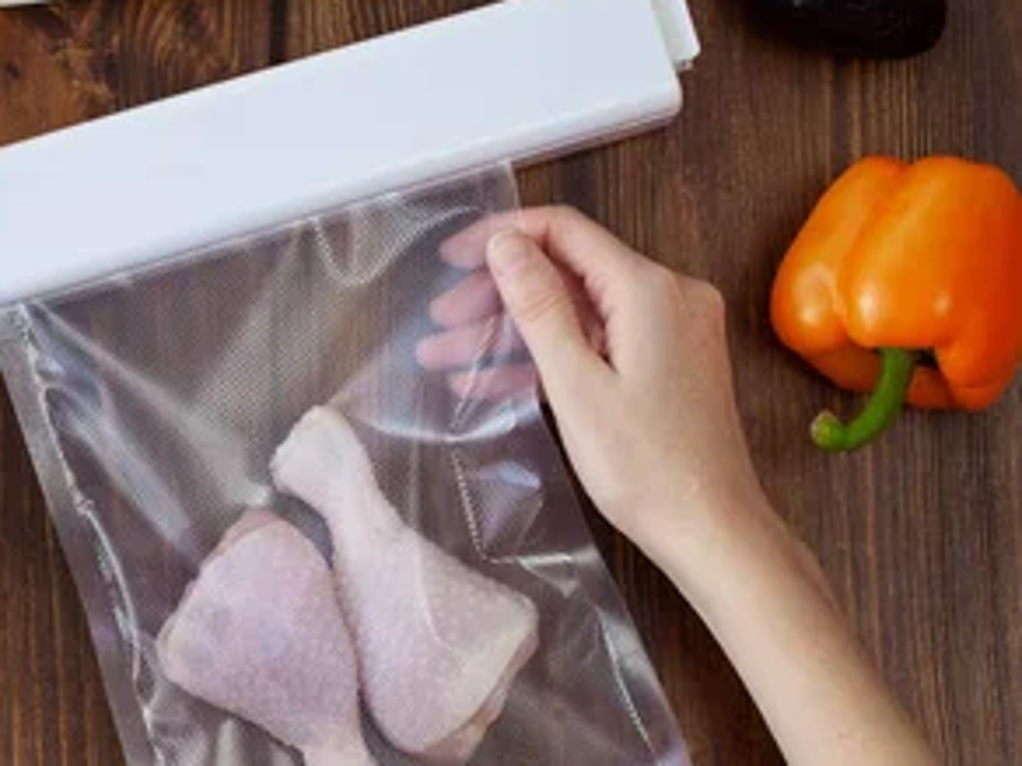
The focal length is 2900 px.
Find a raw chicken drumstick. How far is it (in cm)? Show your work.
Pixel: (407, 603)
Endpoints: (302, 417), (481, 739)
Span in the image = √((481 - 302)² + (739 - 417)²) = 368 px
Actual span ≈ 13.6 cm
Depth = focal length · actual span / span in the image = 2900 · 13.6 / 368 = 107.2 cm
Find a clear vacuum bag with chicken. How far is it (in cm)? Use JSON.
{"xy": [337, 589], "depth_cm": 107.3}
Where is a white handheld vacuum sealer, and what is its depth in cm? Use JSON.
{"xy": [225, 166], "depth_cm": 106.6}
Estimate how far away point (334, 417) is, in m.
1.08
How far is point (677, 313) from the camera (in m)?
1.05
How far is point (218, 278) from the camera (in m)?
1.08
